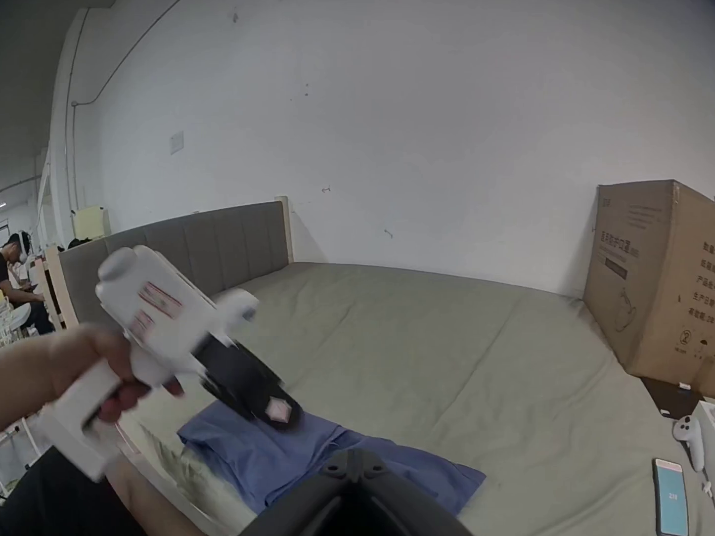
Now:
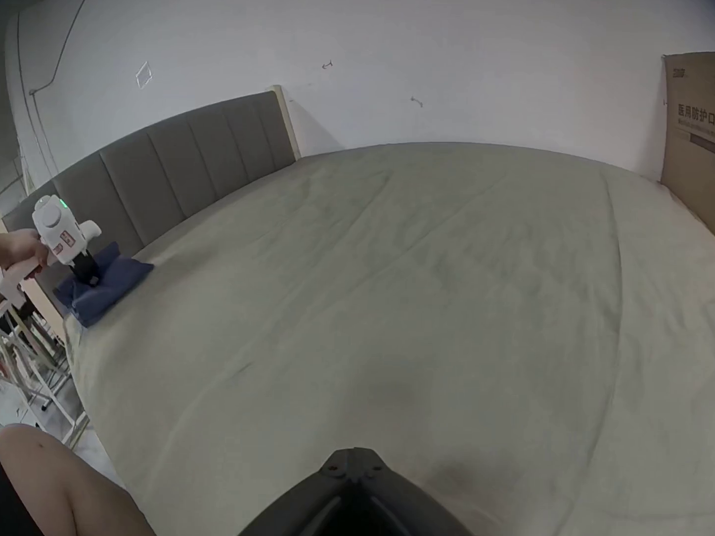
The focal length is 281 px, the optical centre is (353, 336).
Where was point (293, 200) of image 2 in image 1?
[283, 315]
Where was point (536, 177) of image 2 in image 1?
[448, 316]
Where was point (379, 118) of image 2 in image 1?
[358, 241]
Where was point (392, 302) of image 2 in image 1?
[323, 399]
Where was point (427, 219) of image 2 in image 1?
[356, 352]
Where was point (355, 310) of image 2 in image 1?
[306, 400]
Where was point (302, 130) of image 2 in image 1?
[298, 239]
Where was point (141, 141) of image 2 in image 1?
[176, 229]
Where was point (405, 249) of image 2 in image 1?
[338, 371]
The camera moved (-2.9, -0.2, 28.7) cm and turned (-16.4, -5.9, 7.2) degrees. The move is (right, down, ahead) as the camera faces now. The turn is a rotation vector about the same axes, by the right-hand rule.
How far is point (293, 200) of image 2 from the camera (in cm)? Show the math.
Same point in image 1: (283, 315)
Lens distortion: too large to triangulate
Depth ≈ 53.0 cm
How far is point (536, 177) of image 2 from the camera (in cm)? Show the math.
Same point in image 1: (448, 316)
Lens distortion: too large to triangulate
Depth ≈ 42.2 cm
